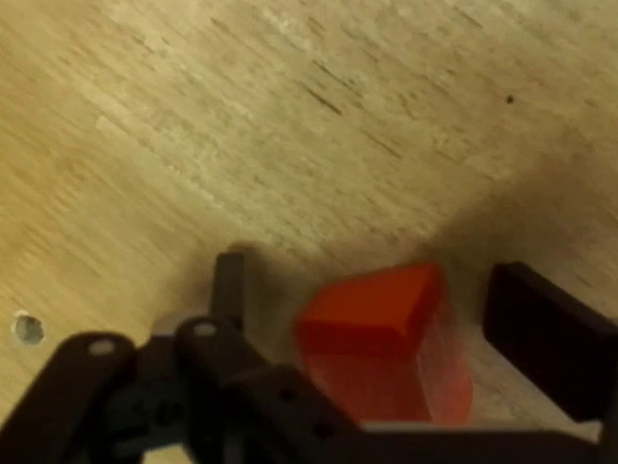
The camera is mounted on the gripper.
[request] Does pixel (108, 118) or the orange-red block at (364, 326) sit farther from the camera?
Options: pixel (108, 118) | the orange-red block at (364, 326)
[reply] pixel (108, 118)
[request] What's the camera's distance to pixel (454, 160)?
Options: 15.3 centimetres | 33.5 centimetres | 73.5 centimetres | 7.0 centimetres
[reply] 15.3 centimetres
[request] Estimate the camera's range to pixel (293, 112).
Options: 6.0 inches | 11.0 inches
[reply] 6.0 inches
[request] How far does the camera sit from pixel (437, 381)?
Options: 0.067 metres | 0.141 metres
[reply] 0.141 metres
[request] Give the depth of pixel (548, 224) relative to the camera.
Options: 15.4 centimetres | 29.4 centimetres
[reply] 15.4 centimetres
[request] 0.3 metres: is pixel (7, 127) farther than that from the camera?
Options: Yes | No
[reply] No
